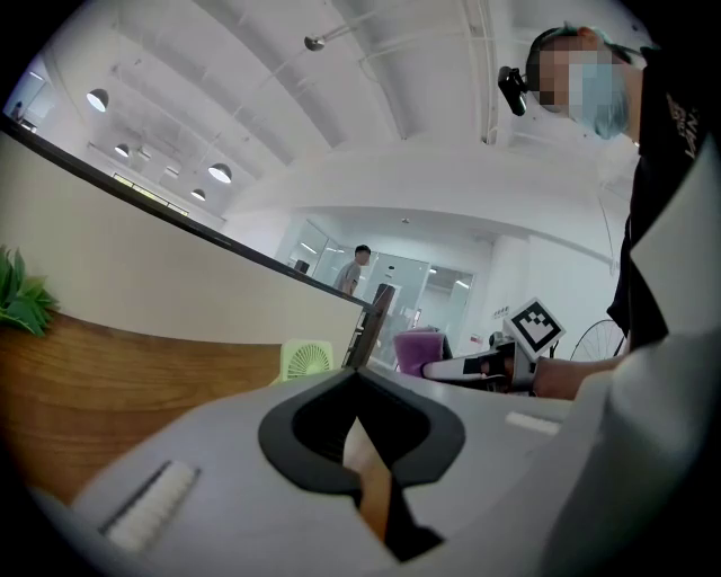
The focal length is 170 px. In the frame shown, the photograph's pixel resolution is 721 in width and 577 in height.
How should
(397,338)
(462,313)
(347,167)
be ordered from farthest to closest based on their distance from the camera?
(462,313), (347,167), (397,338)

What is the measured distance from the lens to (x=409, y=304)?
11.251 feet

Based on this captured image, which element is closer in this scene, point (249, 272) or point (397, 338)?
point (397, 338)

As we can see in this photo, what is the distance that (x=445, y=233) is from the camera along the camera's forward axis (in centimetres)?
331.0

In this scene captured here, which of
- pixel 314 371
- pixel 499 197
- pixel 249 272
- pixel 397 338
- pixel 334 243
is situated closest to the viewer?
pixel 397 338

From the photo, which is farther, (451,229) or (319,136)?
(451,229)

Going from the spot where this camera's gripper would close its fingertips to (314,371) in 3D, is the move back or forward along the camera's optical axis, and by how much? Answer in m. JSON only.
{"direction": "forward", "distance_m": 0.198}

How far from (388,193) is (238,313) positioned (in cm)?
209.6

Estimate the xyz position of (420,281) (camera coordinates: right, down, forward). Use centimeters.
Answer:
(135.5, -10.6, 344.7)

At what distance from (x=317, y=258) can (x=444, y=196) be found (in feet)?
10.573

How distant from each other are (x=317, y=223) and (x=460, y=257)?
3.238m

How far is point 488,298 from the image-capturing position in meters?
2.385

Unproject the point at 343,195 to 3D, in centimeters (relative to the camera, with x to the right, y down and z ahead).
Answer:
(-19.3, -132.2, 230.0)

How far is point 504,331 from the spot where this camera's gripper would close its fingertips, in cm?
21.6

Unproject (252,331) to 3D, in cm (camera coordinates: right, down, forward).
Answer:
(-32.7, 14.5, 48.2)

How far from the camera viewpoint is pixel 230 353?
374 millimetres

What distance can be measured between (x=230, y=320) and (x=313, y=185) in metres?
3.011

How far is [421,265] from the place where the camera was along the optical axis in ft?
11.525

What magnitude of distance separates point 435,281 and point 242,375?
3805 mm

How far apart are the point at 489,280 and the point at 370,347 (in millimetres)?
2610

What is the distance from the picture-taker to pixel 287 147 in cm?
299.8

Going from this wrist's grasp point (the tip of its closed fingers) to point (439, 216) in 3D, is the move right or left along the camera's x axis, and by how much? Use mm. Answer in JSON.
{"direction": "right", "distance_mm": 903}

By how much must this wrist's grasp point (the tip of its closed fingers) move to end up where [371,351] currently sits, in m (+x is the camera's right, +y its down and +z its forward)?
(0.144, 0.614, 1.568)

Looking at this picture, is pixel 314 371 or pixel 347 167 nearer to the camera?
pixel 314 371

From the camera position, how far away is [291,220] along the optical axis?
319.9 centimetres

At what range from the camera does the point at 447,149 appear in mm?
1744

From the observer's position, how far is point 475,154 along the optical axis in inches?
60.88
